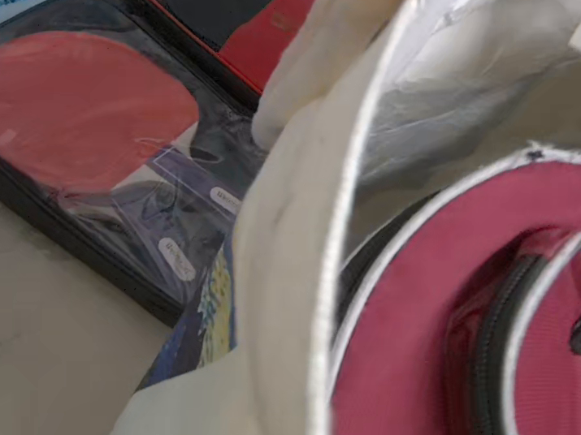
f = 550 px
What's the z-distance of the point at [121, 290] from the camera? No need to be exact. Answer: 370 mm
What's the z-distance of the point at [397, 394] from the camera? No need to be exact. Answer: 163 mm
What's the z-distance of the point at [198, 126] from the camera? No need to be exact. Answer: 424 mm
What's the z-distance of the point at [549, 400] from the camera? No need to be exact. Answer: 178 mm
